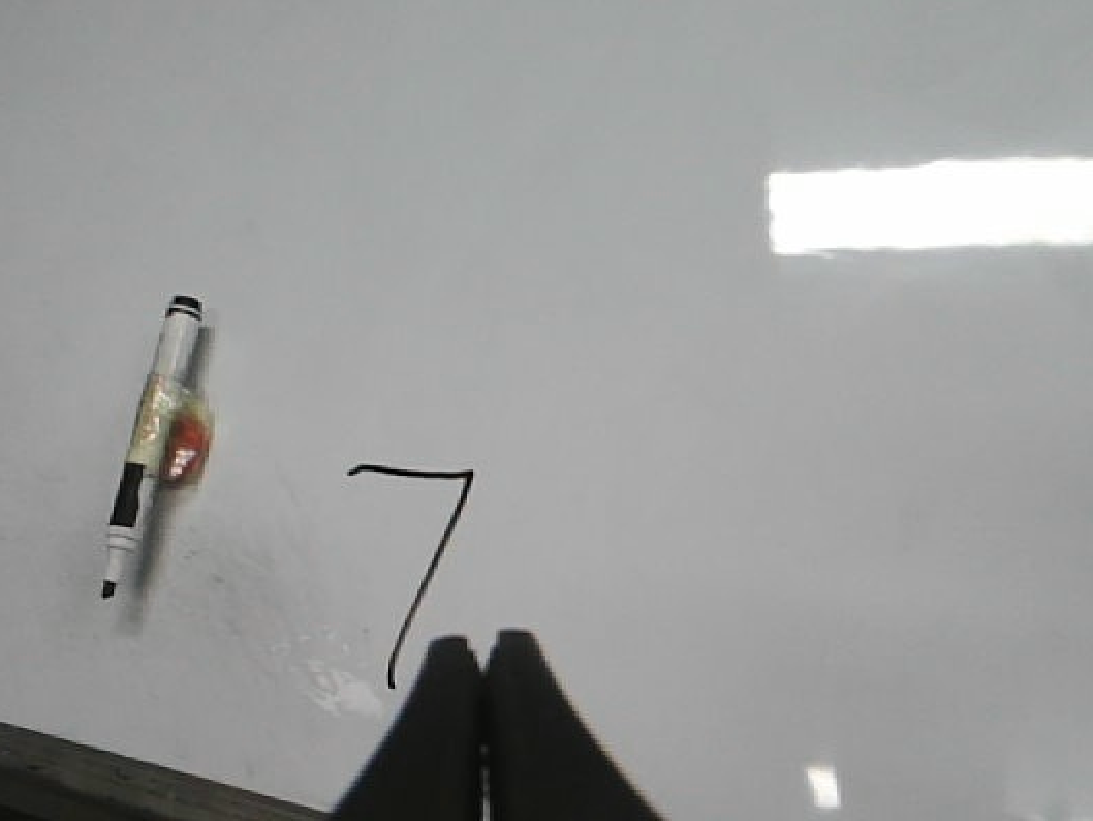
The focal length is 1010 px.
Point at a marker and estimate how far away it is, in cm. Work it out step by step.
Position in the image: (164, 393)
Edge pixels: (103, 596), (190, 299)
Size in pixels = √((190 − 103)² + (596 − 299)²) = 309 px
Physical size ≈ 13.4 cm
Depth = focal length × physical size / size in pixels = 1010 × 13.4 / 309 = 43.8 cm
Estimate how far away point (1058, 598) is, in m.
0.306
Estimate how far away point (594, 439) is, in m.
0.380
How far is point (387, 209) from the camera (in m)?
0.449
